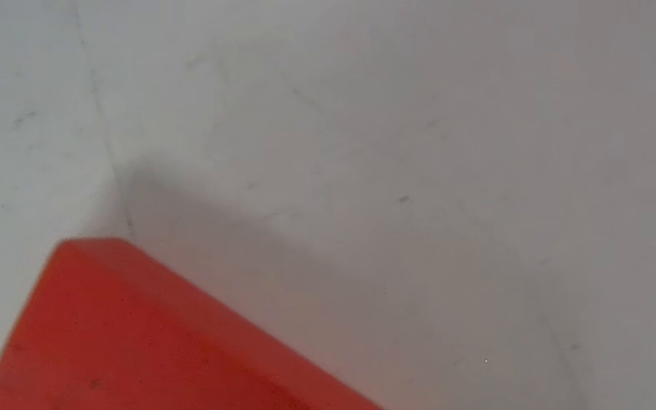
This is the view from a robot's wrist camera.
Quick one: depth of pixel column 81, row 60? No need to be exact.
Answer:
around 10 cm
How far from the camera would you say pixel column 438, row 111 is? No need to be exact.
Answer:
around 9 cm
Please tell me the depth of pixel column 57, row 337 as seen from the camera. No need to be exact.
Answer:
around 8 cm
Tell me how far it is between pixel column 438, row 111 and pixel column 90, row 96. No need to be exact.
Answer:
around 5 cm
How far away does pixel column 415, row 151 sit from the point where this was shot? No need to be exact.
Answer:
around 9 cm
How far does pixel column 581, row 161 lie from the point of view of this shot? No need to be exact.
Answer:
around 8 cm
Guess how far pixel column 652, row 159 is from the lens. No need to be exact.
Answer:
around 8 cm
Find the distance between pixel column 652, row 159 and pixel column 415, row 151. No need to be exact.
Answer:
around 4 cm
